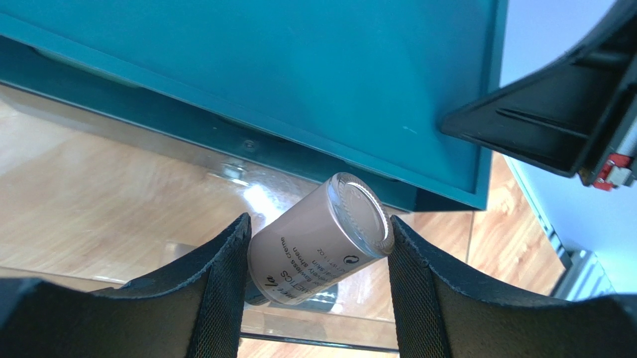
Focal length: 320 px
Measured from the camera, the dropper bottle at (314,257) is 4.6 in away.
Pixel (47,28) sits 5.1 in from the camera.
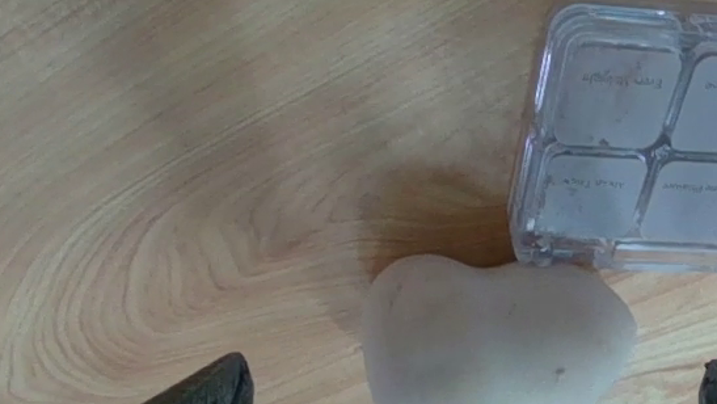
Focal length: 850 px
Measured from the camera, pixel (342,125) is 6.3 in away.
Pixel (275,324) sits 7.6 in from the camera.
